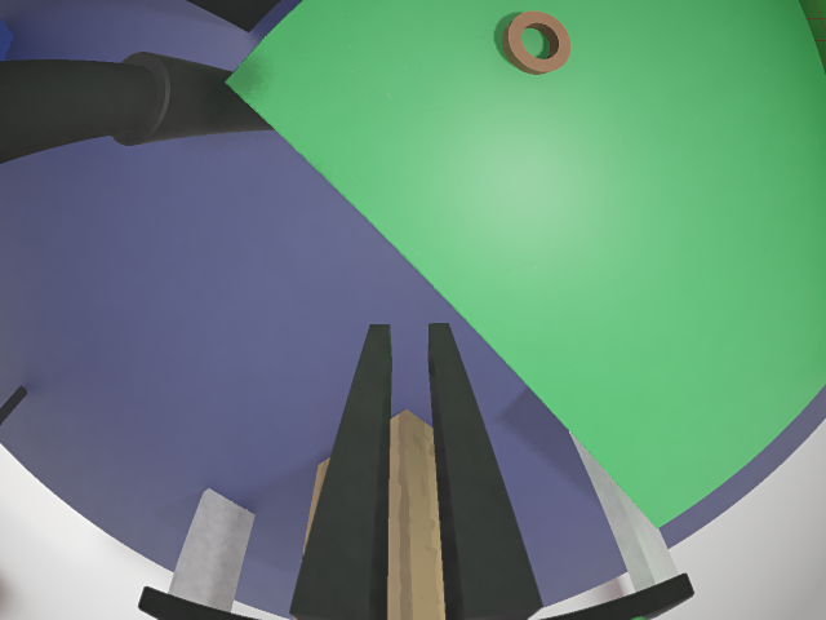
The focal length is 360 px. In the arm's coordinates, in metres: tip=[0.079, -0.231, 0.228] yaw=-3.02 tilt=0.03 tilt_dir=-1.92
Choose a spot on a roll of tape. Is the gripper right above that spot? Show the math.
Roll of tape: at (549, 31)
Where the gripper would land: (404, 215)
Error right in the picture ~ 0.119 m
Error up in the picture ~ 0.166 m
Picture right, in the arm's axes = (cos(yaw), sin(yaw)) = (cos(-3.02), sin(-3.02)) = (-0.993, -0.121)
Picture up, in the arm's axes = (-sin(yaw), cos(yaw)) = (0.121, -0.993)
Move = error right * picture right + error up * picture up = 0.119 * (-0.993, -0.121) + 0.166 * (0.121, -0.993) = (-0.098, -0.179) m
Goal = tip + move = (0.079, -0.231) + (-0.098, -0.179) = (-0.019, -0.410) m
Distance to move = sqrt((-0.098)**2 + (-0.179)**2) = 0.204 m
Lined up (within 0.02 m)? 0.204 >= 0.02, so no
